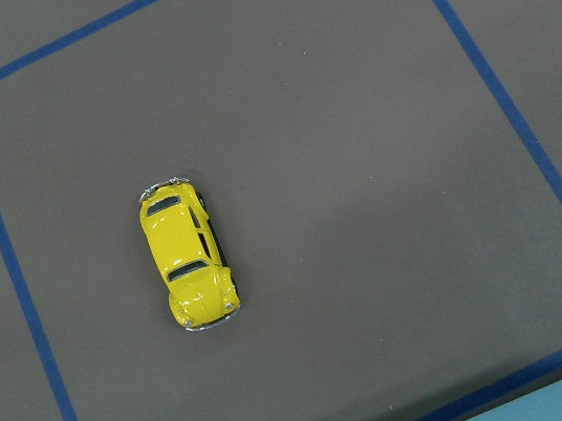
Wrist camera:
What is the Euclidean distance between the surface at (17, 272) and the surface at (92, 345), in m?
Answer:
0.086 meters
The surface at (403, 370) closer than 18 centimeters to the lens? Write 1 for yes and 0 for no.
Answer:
0
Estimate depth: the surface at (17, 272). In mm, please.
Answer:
381 millimeters
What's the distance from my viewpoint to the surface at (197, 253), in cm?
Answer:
33.1 centimeters
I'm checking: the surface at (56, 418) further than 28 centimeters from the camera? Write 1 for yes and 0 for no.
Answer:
1
